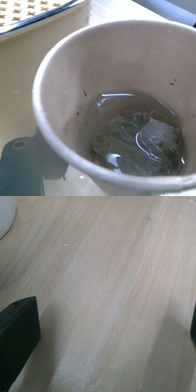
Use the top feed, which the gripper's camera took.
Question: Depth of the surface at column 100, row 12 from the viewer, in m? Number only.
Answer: 0.361

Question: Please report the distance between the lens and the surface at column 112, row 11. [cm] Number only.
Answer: 36.8

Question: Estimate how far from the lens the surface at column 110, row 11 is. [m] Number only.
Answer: 0.368

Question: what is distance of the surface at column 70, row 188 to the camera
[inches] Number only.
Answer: 6.2

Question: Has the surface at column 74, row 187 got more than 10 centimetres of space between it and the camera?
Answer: Yes.

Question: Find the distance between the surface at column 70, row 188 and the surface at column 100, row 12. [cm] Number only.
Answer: 32.6

